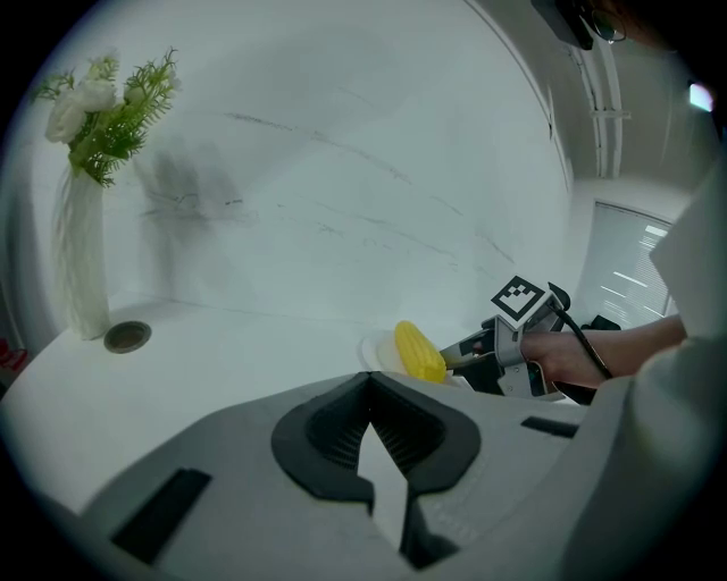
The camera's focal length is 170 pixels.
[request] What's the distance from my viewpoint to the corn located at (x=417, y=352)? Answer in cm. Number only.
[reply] 24.4
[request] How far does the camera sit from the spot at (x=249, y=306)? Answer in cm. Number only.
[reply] 27.4
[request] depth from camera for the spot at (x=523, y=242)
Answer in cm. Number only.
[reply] 62.6
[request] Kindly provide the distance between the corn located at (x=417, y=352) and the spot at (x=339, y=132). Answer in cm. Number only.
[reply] 38.2
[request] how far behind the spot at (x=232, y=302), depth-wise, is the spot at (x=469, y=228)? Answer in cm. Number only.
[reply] 17.2
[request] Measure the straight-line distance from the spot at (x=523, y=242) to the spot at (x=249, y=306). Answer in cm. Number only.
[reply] 104.6
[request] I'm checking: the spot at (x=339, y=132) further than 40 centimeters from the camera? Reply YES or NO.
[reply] NO.
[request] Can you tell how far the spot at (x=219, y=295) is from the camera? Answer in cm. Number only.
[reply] 24.4
